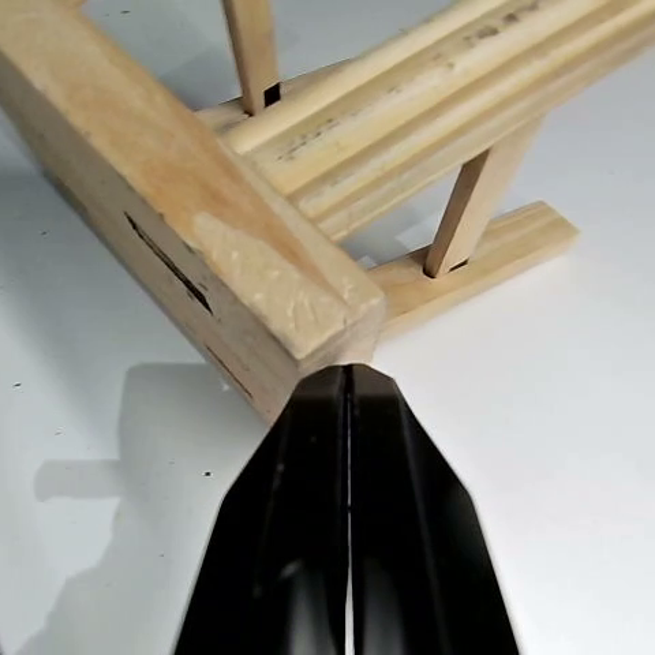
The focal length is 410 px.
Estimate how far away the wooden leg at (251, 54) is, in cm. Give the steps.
Real size ≈ 1.9 cm
Edge pixels: (235, 58), (275, 50)
Size in pixels = √((275 - 235)² + (58 - 50)²) = 41 px
Distance = focal length · real size / size in pixels = 410 · 1.9 / 41 = 19.0 cm
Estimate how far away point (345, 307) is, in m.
0.093
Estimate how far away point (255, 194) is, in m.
0.101
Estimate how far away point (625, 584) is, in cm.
16.9
